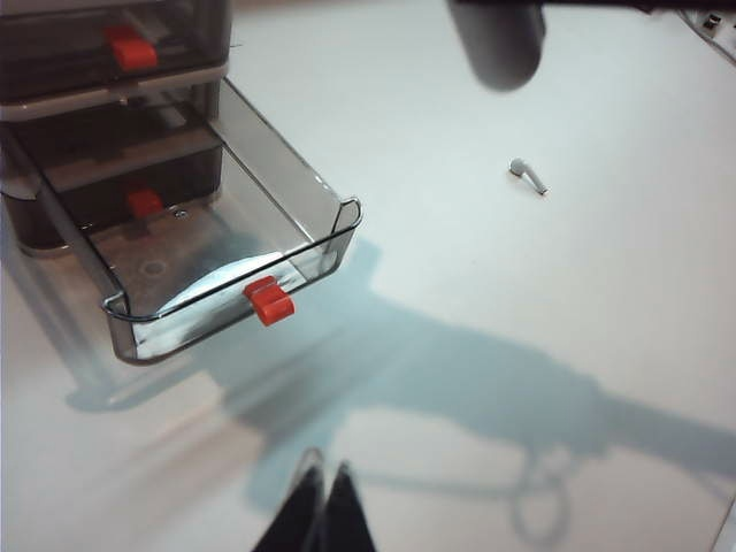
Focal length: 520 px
Which is the more distant of the table at <598, 323> and point <413, 493>? the table at <598, 323>
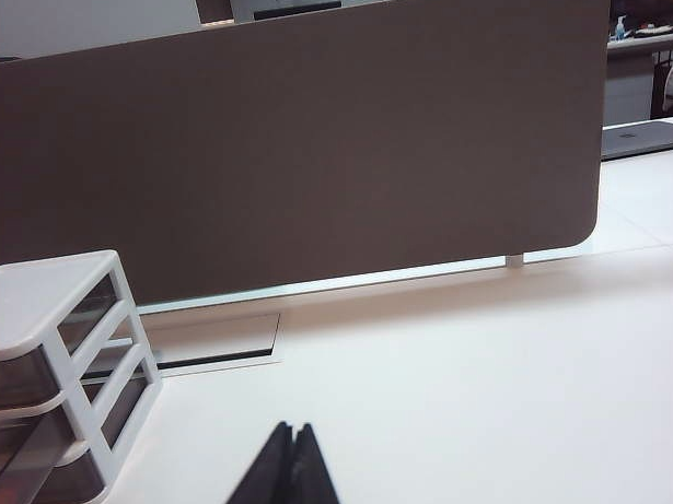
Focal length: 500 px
Which is the more distant of point <483, 272> and point <379, 80>? point <483, 272>
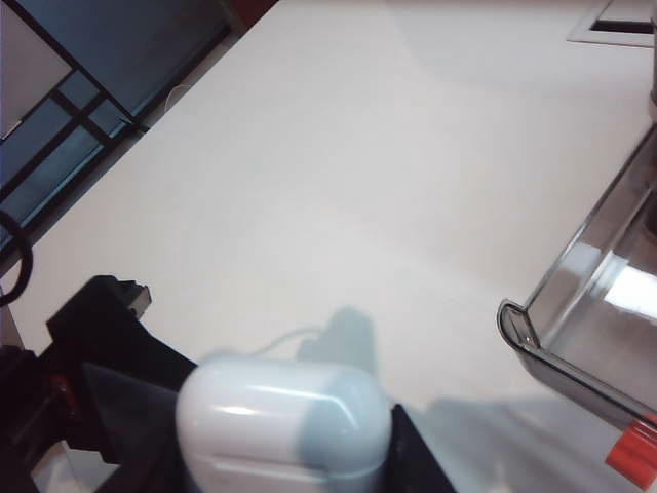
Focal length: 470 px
Which is the more distant of the case at <285, 416> and point <642, 185>? point <642, 185>
